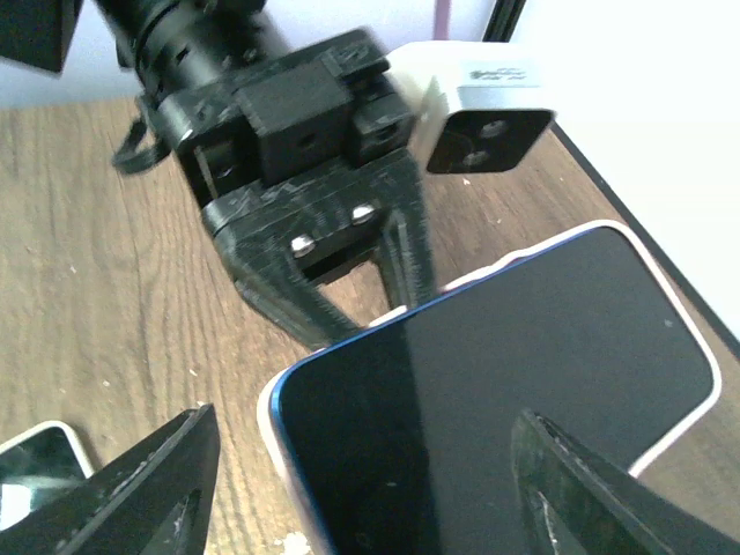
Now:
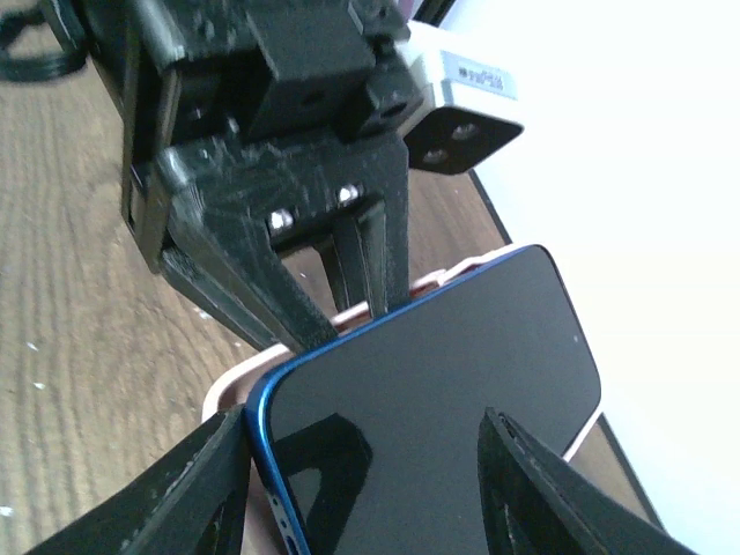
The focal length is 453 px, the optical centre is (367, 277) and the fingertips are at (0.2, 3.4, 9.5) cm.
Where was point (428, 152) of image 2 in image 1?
[469, 154]
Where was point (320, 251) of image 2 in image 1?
[375, 262]
